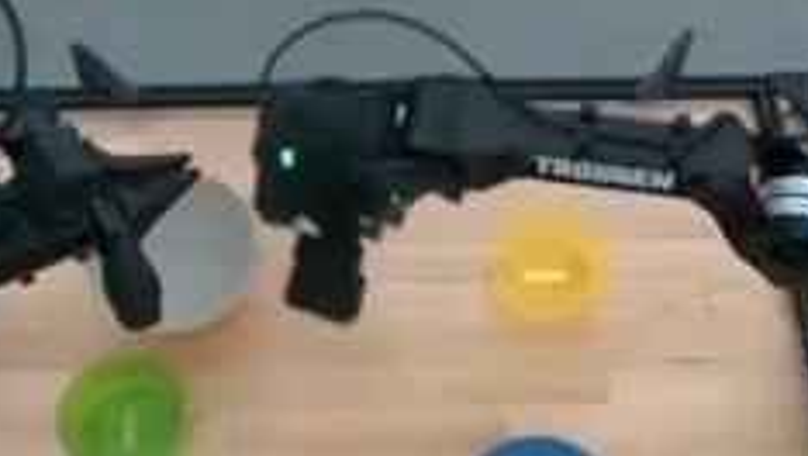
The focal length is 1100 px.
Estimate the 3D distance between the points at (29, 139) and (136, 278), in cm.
11.2
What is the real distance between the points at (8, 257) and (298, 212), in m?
0.222
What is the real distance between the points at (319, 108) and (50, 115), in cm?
19.2
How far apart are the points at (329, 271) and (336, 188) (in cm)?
6.9
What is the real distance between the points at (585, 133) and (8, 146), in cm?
38.0
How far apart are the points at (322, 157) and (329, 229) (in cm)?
12.0
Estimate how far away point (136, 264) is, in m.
0.728
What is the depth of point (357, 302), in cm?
86.9
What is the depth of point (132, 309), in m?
0.734
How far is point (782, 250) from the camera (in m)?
0.720
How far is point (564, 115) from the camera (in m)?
0.732
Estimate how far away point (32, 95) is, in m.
0.786
